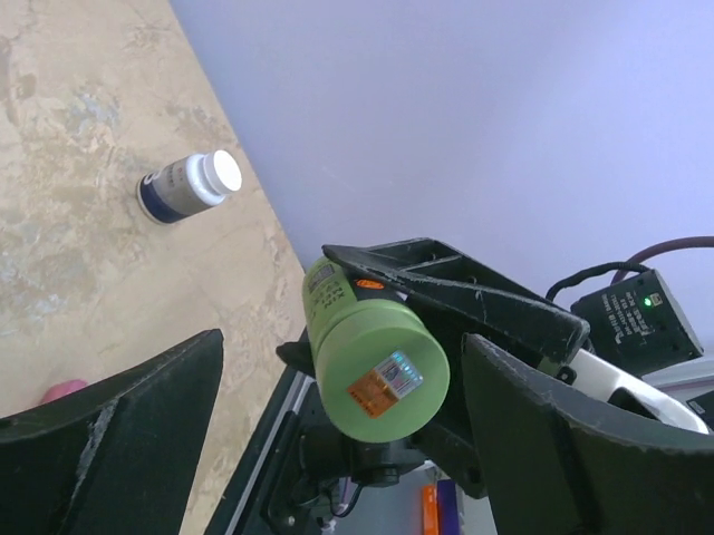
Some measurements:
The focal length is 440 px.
> What's the range from the camera to the surface at (581,39)? A rough figure will do.
21 inches
> How much distance separates the camera from the surface at (446,75)? A rough figure will do.
23 inches
> Let me know the depth of the surface at (121,340). A rough figure will do.
14 inches
> Which of these is closer to the viewer: the surface at (66,334) or the surface at (358,470)?
the surface at (66,334)
> is the surface at (161,39) nearer to camera compared to the surface at (445,217)
Reply YES or NO.
YES
